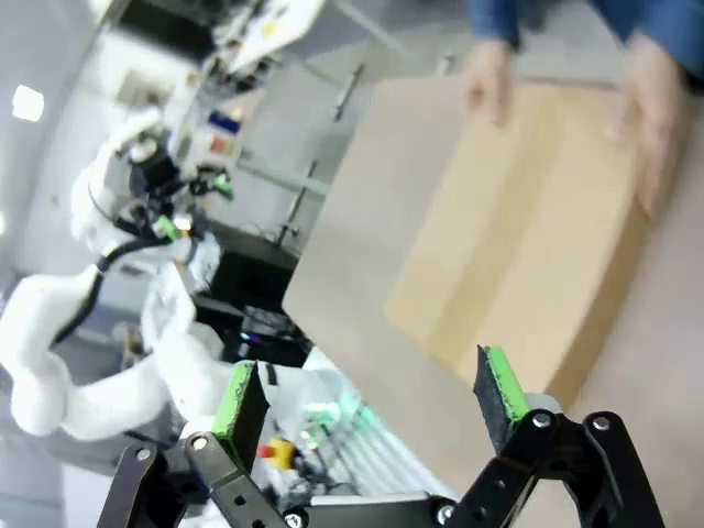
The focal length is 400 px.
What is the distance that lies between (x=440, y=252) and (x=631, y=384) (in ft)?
0.90

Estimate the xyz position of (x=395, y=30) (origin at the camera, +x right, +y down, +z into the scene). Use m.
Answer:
(0.302, -1.706, 2.457)

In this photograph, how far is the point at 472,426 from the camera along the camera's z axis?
48.9 cm

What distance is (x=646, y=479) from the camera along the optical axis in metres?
0.07

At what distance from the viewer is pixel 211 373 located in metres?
0.69

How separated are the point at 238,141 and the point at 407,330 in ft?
4.75

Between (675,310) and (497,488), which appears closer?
(497,488)

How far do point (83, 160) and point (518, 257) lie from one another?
596.5 cm

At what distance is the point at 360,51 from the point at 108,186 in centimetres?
268.8

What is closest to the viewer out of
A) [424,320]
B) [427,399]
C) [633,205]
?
[633,205]

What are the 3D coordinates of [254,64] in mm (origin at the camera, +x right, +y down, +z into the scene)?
(-1038, -2213, 3780)

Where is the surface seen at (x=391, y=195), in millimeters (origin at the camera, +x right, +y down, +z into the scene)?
(74, -148, 754)

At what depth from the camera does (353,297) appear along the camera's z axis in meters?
0.76

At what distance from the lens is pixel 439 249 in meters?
0.48

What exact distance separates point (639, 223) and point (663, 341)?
12.8cm

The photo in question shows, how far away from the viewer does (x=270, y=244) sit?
2.35 metres

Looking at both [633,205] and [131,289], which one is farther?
[131,289]

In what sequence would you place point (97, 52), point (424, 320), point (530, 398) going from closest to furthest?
point (530, 398)
point (424, 320)
point (97, 52)

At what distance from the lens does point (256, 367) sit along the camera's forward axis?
13.7cm

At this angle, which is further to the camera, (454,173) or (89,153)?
(89,153)

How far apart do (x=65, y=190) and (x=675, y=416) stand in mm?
6299

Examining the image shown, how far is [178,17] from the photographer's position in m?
4.43

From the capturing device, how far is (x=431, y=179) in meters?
0.68
